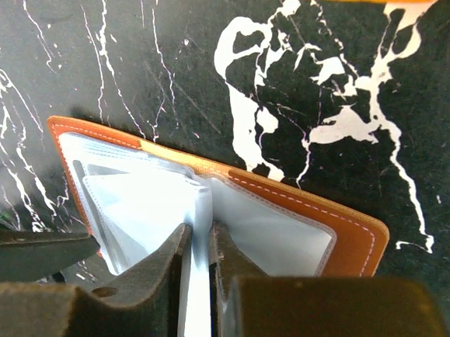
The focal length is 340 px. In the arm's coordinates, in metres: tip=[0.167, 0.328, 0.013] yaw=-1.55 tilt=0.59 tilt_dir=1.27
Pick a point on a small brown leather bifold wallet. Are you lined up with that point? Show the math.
Small brown leather bifold wallet: at (148, 188)
Where the gripper would land: (198, 229)
Error right in the picture ≈ -0.027 m
Error up in the picture ≈ 0.011 m
Picture right, in the arm's axes = (cos(yaw), sin(yaw)) = (cos(-1.55), sin(-1.55)) = (0.021, -1.000)
Picture up, in the arm's axes = (-sin(yaw), cos(yaw)) = (1.000, 0.021)
Move = error right × picture right + error up × picture up = -0.027 × (0.021, -1.000) + 0.011 × (1.000, 0.021) = (0.010, 0.027) m
New position = tip + move = (0.167, 0.328) + (0.010, 0.027) = (0.177, 0.355) m
Distance to move = √(0.010² + 0.027²) = 0.029 m
Lined up (within 0.02 m)? 0.029 ≥ 0.02, so no
